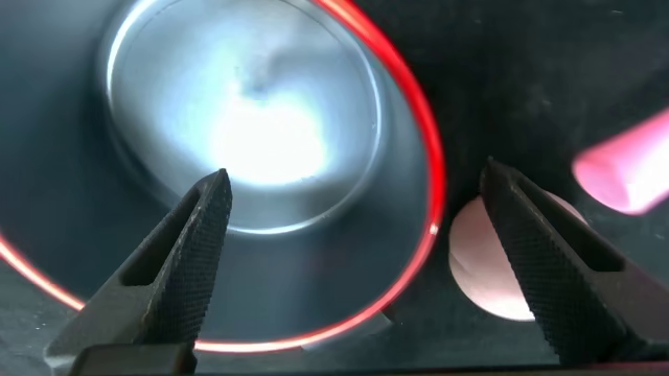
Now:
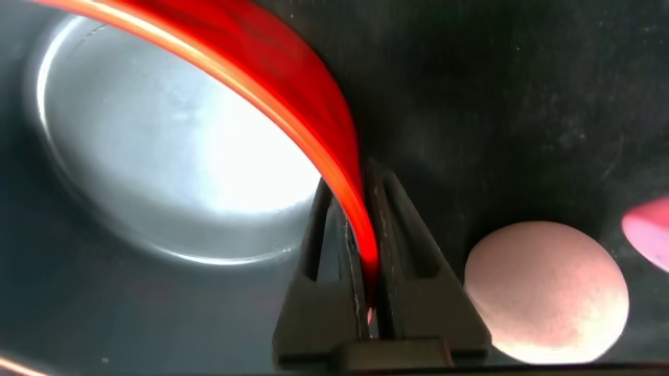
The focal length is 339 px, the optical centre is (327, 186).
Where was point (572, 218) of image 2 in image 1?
[546, 183]
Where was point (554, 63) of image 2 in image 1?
[514, 35]
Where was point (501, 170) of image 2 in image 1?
[475, 138]
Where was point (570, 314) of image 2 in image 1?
hidden
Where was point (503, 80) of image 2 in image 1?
[469, 53]
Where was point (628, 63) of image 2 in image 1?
[580, 33]
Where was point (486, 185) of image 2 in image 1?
[463, 153]
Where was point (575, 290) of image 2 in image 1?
hidden
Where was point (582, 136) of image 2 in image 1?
[547, 103]
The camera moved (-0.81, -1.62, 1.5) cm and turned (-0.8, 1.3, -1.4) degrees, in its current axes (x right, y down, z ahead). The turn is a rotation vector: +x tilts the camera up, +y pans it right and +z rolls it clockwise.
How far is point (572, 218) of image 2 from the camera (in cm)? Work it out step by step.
Same point in image 1: (546, 183)
Lens distortion: small
Without the rotation = (546, 183) rotated by (0.8, -1.3, 1.4) degrees = (535, 184)
Parallax in x = 535 - 572 = -37 px
Pixels from centre = 535 - 327 = 208 px
Depth = (focal length × move right - pixels from centre × move ahead) / parallax = (339 × (-0.81) - 208 × 1.5) / (-37) = (-274.59 - 312) / (-37) = -586.59 / (-37) = 15.9 cm
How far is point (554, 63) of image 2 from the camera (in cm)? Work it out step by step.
Same point in image 1: (514, 35)
Lens distortion: small
Without the rotation = (514, 35) rotated by (0.8, -1.3, 1.4) degrees = (509, 36)
Parallax in x = 509 - 554 = -45 px
Pixels from centre = 509 - 327 = 182 px
Depth = (focal length × move right - pixels from centre × move ahead) / parallax = (339 × (-0.81) - 182 × 1.5) / (-45) = (-274.59 - 273) / (-45) = -547.59 / (-45) = 12.2 cm
